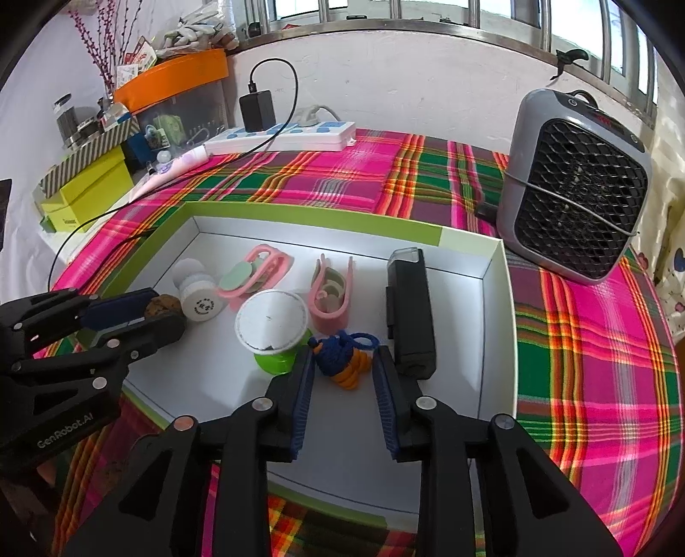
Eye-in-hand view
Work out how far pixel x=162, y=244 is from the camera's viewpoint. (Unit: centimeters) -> 17.3 centimeters
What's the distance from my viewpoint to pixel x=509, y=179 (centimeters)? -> 14.2 centimeters
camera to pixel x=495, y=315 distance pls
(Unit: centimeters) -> 12.1 centimeters
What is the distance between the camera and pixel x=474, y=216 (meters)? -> 0.207 meters
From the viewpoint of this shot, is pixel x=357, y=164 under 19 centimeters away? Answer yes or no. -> No
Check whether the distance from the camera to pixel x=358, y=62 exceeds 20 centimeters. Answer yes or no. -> Yes
